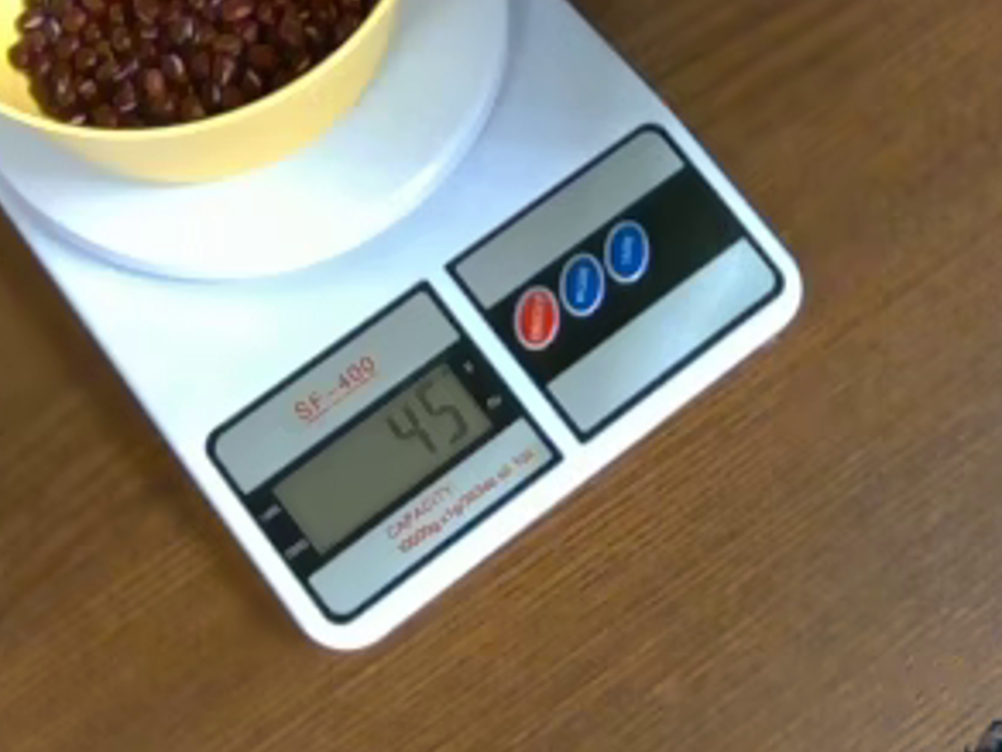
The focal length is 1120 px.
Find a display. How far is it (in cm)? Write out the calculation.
Pixel: (423, 427)
Opposite edges: (296, 519), (468, 394)
Apparent size = √((468 - 296)² + (519 - 394)²) = 213 px
Real size ≈ 5.1 cm
Distance from the camera = focal length · real size / apparent size = 1120 · 5.1 / 213 = 26.8 cm
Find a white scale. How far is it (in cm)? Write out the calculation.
Pixel: (410, 321)
Opposite edges: (137, 398), (613, 49)
Apparent size = √((613 - 137)² + (398 - 49)²) = 590 px
Real size ≈ 15.2 cm
Distance from the camera = focal length · real size / apparent size = 1120 · 15.2 / 590 = 28.9 cm
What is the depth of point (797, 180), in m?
0.307
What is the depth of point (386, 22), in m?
0.239
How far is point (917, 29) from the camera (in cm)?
32.0
